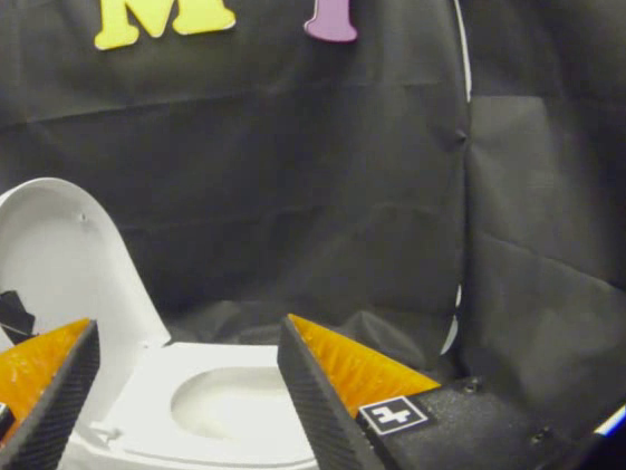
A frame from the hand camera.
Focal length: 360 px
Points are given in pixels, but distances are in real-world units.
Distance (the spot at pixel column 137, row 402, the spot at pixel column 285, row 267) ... 65 cm.
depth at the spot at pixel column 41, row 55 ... 61 cm.
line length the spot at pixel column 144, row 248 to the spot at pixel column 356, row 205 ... 61 cm.
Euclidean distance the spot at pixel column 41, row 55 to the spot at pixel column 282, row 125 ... 69 cm.
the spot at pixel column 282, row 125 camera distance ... 85 cm.
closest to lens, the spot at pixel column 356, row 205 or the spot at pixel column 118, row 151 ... The spot at pixel column 118, row 151.
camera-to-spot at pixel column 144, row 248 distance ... 95 cm.
